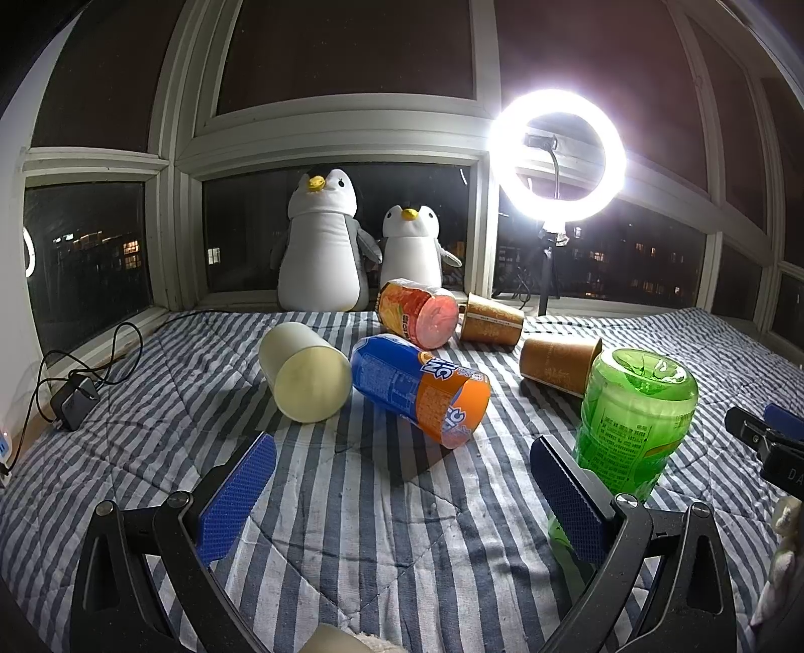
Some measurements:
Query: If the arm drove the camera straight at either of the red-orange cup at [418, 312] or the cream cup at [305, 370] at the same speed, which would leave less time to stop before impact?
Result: The cream cup
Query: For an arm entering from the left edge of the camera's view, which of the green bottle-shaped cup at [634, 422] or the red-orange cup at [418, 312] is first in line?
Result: The red-orange cup
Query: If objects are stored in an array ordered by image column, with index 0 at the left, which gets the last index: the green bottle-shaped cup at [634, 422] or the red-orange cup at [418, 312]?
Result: The green bottle-shaped cup
